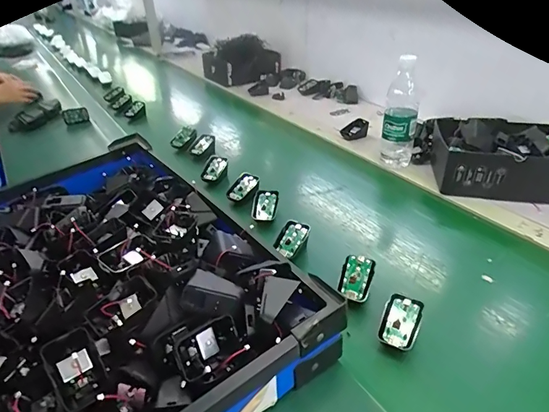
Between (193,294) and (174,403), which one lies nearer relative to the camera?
(174,403)

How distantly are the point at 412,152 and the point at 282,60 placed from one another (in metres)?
0.816

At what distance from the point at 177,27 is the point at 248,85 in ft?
3.447

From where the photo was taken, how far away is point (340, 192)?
81.4cm

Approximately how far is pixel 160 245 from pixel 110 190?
25.7 cm

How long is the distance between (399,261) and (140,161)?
0.504m

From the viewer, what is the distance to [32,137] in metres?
1.173

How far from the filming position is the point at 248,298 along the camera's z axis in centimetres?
47.1

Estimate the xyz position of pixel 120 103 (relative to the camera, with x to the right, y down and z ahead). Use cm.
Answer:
(-50.0, -33.2, 131.3)

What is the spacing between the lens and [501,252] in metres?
0.662

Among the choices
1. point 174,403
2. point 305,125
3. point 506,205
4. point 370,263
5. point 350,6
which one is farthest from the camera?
point 350,6

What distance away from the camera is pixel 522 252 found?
2.172 ft

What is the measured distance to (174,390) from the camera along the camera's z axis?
391 mm

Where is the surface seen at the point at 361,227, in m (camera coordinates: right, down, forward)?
(0.154, 0.039, 0.711)

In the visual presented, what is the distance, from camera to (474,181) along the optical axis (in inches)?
29.53

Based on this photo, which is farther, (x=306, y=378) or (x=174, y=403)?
(x=306, y=378)

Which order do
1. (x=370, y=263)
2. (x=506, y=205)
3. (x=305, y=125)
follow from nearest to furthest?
(x=370, y=263) < (x=506, y=205) < (x=305, y=125)

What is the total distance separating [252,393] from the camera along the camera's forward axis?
39.7 cm

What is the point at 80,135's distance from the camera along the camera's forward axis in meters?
1.255

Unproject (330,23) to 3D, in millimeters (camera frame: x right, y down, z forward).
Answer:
(185, -601, 1336)

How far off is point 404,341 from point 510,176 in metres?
0.427

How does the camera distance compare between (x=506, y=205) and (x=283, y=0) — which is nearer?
(x=506, y=205)

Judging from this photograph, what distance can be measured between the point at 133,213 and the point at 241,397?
31.2 centimetres
